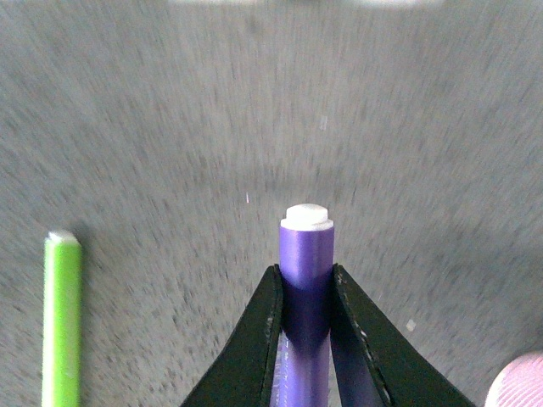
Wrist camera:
Query: Using depth, how far is point column 445, row 15 from point column 451, row 38 in meters?
Result: 0.02 m
Query: how far away is point column 30, row 214 from the camera in this shot
1: 0.20 m 2: 0.38 m
Result: 1
Query: Let me know the depth of point column 478, row 64.
1: 0.24 m 2: 0.06 m 3: 0.12 m 4: 0.03 m
Result: 1
Query: How far is point column 358, row 50 from me, looking through this camera?
1: 0.34 m 2: 0.24 m
Result: 2
Query: What's the distance to point column 451, row 38 from the camera position?
1: 0.16 m 2: 0.10 m 3: 0.25 m 4: 0.38 m
Result: 3
Query: camera to point column 445, row 15 distance pls
1: 0.15 m 2: 0.25 m
Result: 2
Query: How far does point column 298, row 128 lie from the point of view of this shot?
1: 0.15 m 2: 0.22 m 3: 0.10 m
Result: 2
